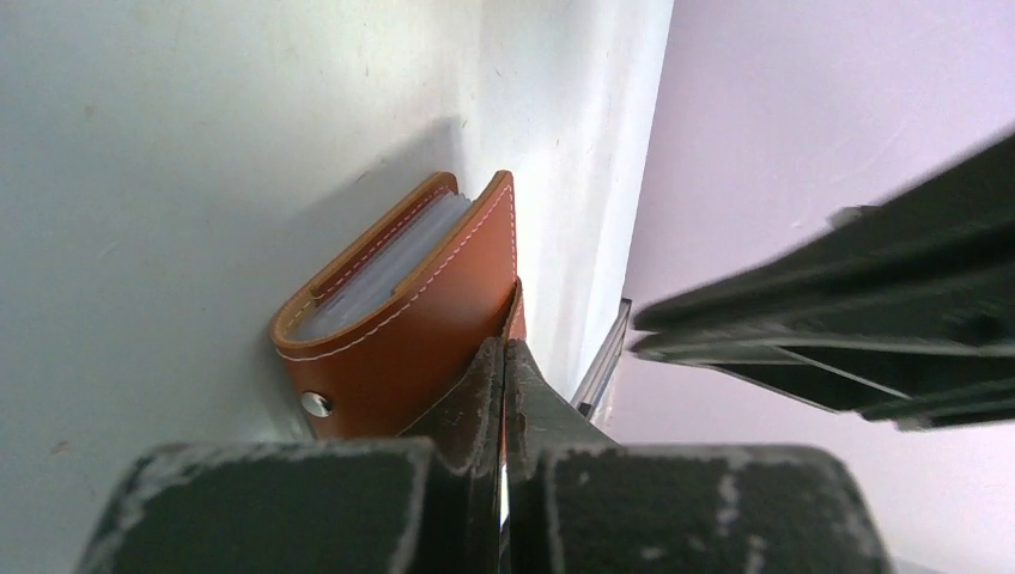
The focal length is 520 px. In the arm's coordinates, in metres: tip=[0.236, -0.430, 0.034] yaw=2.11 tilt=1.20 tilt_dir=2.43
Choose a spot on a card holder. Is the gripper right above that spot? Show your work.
Card holder: pixel (371, 371)
Going straight down, the gripper lands at: (425, 329)
Offset right in the picture: about -0.045 m
Offset up in the picture: about 0.026 m, after correcting for the viewing angle (in raw pixels, the point is below the landing spot)
Picture right, in the arm's axes = (cos(yaw), sin(yaw)) = (cos(2.11), sin(2.11)) = (-0.513, 0.858)
Picture up, in the arm's axes = (-sin(yaw), cos(yaw)) = (-0.858, -0.513)
Move = offset right * picture right + offset up * picture up = -0.045 * (-0.513, 0.858) + 0.026 * (-0.858, -0.513) = (0.001, -0.052) m
New position = tip + move = (0.236, -0.430) + (0.001, -0.052) = (0.237, -0.482) m
Distance to move = sqrt(0.001^2 + (-0.052)^2) = 0.052 m
Lined up (within 0.02 m)? 0.052 >= 0.02, so no
